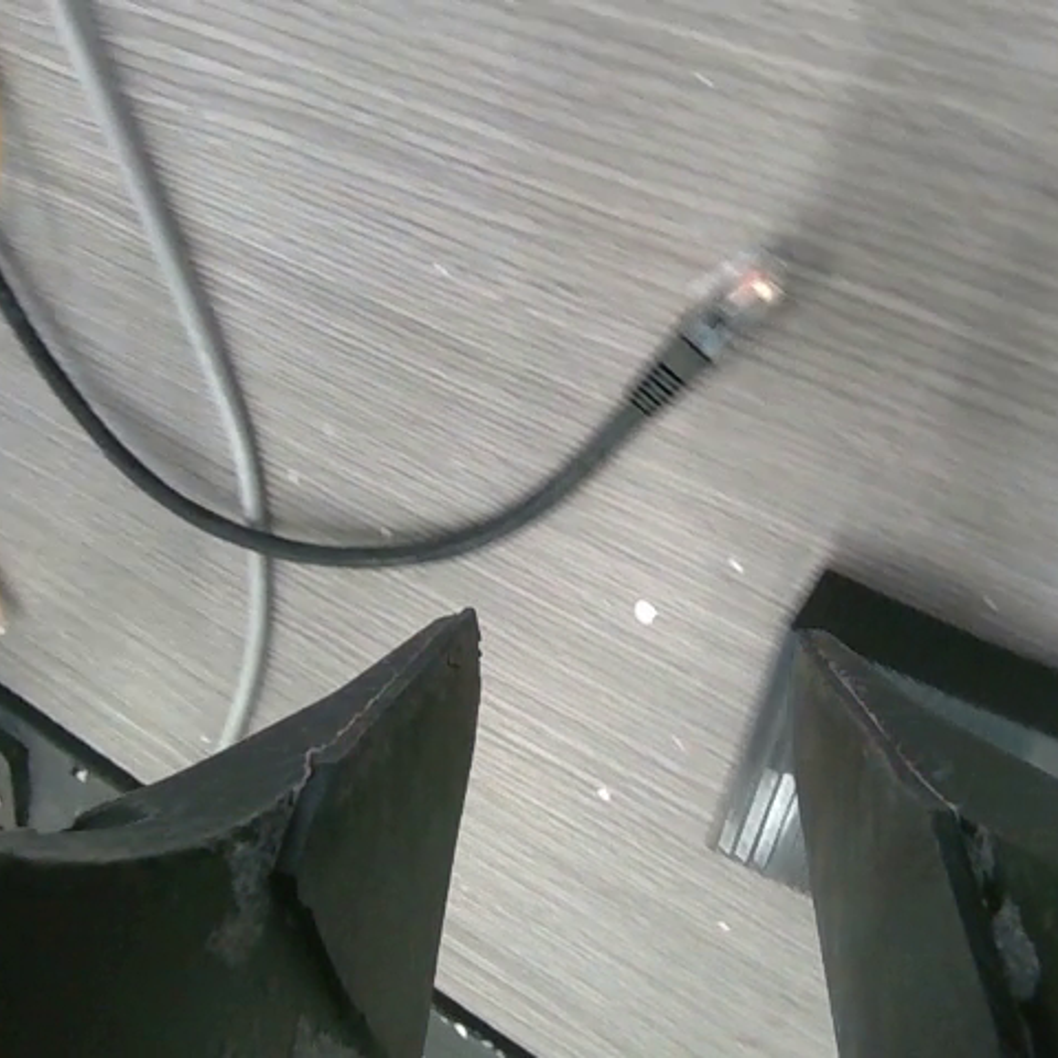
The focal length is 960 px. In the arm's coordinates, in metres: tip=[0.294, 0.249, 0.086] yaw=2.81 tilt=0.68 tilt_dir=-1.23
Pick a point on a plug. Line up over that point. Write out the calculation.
Plug: pixel (721, 311)
Spot straight below the gripper: (779, 503)
Error right in the picture ~ -0.014 m
Error up in the picture ~ 0.042 m
Picture right, in the arm's axes = (cos(yaw), sin(yaw)) = (cos(2.81), sin(2.81)) = (-0.946, 0.326)
Picture up, in the arm's axes = (-sin(yaw), cos(yaw)) = (-0.326, -0.946)
Move = error right * picture right + error up * picture up = -0.014 * (-0.946, 0.326) + 0.042 * (-0.326, -0.946) = (0.000, -0.044) m
Goal = tip + move = (0.294, 0.249) + (0.000, -0.044) = (0.294, 0.205) m
Distance to move = sqrt(0.000**2 + (-0.044)**2) = 0.044 m
Lined up before moving (within 0.02 m)? 0.044 >= 0.02, so no
